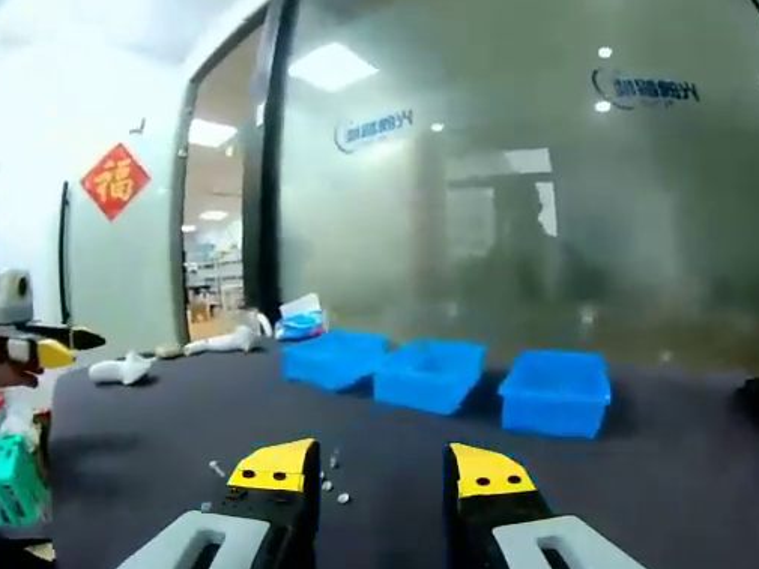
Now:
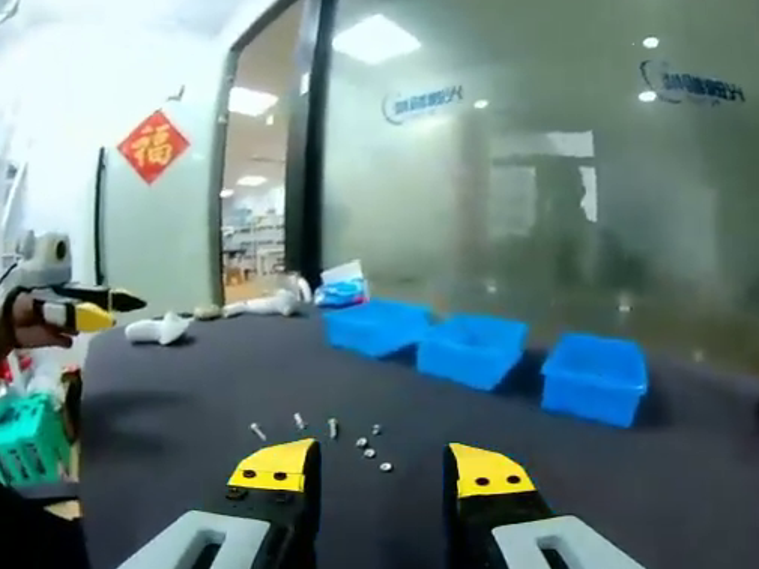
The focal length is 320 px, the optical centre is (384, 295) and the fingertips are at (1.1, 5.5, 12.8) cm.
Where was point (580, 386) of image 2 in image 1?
[541, 403]
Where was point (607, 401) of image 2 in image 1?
[570, 415]
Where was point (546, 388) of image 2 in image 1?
[505, 408]
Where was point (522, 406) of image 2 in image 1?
[482, 427]
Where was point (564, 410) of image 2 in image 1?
[525, 428]
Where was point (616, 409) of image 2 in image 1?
[580, 422]
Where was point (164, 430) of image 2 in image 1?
[130, 470]
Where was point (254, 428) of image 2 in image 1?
[214, 466]
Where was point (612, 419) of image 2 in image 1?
[576, 433]
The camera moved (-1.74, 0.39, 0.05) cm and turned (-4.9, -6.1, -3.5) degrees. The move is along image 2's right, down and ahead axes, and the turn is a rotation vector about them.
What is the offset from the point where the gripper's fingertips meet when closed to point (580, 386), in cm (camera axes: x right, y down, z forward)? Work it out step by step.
Match in image 1: (541, 403)
Lens distortion: too large to triangulate
Depth ~ 27.2 cm
Right of the camera ~ 20.0 cm
Down from the camera ~ 9.3 cm
From the fingertips = (right, down, depth) - fingertips = (20.0, 9.3, 27.2) - (1.1, 5.5, 12.8) = (18.9, 3.8, 14.4) cm
Would closing now pinch that exact spot? no
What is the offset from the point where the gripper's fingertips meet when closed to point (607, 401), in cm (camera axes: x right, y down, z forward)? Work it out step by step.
Match in image 1: (570, 415)
Lens distortion: too large to triangulate
Depth ~ 25.2 cm
Right of the camera ~ 22.6 cm
Down from the camera ~ 10.7 cm
From the fingertips = (right, down, depth) - fingertips = (22.6, 10.7, 25.2) - (1.1, 5.5, 12.8) = (21.5, 5.2, 12.4) cm
Would closing now pinch that exact spot? no
